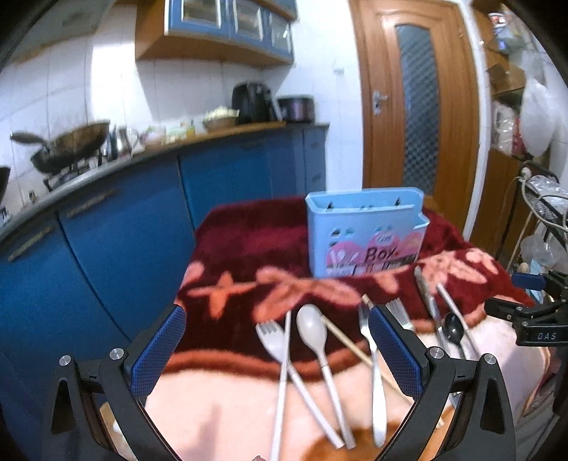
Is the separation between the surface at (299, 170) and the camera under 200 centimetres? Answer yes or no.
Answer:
Yes
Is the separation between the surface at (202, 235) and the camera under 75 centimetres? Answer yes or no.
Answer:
Yes
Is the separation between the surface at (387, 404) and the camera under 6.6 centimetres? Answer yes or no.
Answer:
No
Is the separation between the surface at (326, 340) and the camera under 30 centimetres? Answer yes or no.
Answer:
Yes
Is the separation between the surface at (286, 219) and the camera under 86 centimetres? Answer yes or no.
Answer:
Yes
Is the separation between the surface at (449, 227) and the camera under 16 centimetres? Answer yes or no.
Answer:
No
